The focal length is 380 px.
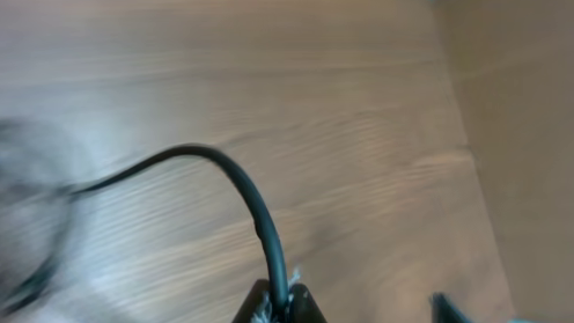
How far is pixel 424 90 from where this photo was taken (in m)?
0.833

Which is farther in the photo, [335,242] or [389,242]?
[389,242]

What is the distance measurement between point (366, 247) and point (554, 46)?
552mm

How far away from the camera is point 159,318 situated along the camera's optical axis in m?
0.433

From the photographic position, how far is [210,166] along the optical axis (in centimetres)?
50.5

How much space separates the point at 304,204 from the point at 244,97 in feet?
0.611

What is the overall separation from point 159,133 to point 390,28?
0.560m

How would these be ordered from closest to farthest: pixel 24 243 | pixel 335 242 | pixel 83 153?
pixel 24 243
pixel 83 153
pixel 335 242

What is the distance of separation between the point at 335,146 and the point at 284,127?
0.351ft

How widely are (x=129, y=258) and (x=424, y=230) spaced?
1.830 feet

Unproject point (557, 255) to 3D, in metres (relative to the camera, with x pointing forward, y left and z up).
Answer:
(0.817, -0.594, -0.206)

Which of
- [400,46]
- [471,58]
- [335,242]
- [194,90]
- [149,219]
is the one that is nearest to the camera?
[149,219]

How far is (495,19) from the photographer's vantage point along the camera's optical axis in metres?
0.817

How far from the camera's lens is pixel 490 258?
87.3cm

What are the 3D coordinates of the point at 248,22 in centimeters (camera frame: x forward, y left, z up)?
(58.3, 6.0, 21.4)

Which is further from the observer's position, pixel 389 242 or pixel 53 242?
pixel 389 242

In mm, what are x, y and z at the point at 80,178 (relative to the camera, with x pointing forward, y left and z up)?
(412, 228, -19)

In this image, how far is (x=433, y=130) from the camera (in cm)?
82.6

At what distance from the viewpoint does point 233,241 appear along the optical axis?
0.505 meters

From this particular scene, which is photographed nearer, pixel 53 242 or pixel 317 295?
pixel 53 242

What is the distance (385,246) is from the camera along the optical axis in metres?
0.677

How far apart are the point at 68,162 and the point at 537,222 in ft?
3.006

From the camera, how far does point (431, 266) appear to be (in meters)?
0.742
